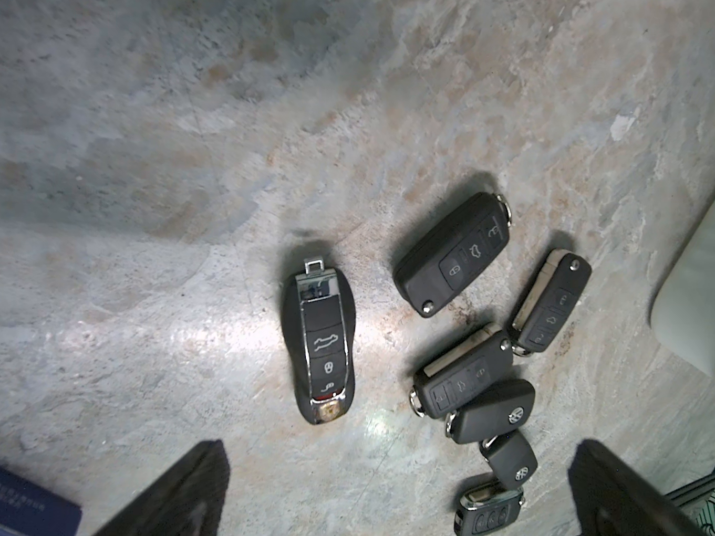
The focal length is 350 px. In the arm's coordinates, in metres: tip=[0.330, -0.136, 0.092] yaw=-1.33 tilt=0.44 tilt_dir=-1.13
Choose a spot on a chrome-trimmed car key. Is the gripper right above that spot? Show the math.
Chrome-trimmed car key: pixel (565, 275)
Going straight down, the gripper lands at: (331, 328)
Gap right in the image ≈ 0.141 m
Gap up in the image ≈ -0.006 m (measured parallel to the ground, though from here the point appears above the landing spot)
Image right, in the arm's axes = (cos(yaw), sin(yaw)) = (cos(-1.33), sin(-1.33)) = (0.238, -0.971)
Image up, in the arm's axes = (-sin(yaw), cos(yaw)) = (0.971, 0.238)
Move = gap right × image right + gap up × image up = 0.141 × (0.238, -0.971) + (-0.006) × (0.971, 0.238) = (0.028, -0.138) m
Target = tip + move = (0.330, -0.136) + (0.028, -0.138) = (0.358, -0.274) m
Distance to move = √(0.028² + (-0.138)²) = 0.141 m
Lined up (within 0.02 m)? 0.141 ≥ 0.02, so no
